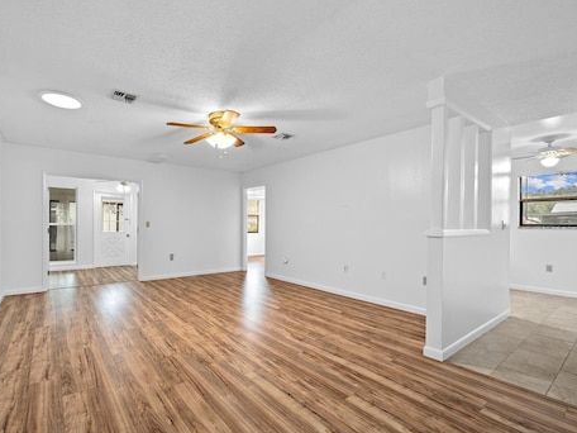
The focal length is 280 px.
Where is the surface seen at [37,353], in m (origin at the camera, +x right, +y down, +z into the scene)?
(-2.19, 1.20, 2.09)

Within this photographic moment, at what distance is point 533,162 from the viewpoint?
589cm

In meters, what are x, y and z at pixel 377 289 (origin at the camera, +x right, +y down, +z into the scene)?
(1.24, 1.08, 4.39)

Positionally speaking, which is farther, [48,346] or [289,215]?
[289,215]

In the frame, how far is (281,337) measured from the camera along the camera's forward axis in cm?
284

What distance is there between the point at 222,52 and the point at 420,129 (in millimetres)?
2957

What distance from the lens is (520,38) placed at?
2.20 meters

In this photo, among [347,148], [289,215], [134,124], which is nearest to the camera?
[134,124]

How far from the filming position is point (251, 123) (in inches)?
138

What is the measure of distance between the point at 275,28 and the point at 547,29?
1725mm

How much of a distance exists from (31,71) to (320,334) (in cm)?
355

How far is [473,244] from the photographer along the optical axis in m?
3.18

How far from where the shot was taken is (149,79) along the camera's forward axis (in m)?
2.30

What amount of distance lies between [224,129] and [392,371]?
2.70 metres

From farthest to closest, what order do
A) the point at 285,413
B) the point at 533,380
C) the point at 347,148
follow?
the point at 347,148 > the point at 533,380 > the point at 285,413

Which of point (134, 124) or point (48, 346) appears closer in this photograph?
point (48, 346)

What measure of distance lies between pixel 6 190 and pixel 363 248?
567 centimetres

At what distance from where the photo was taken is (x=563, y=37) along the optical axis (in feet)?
7.33

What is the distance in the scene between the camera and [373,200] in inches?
177

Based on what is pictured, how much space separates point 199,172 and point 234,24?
15.6 feet

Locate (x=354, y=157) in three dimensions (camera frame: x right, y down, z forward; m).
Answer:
(0.97, -0.92, 4.75)

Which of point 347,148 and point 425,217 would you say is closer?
point 425,217

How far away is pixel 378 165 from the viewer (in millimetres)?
4473
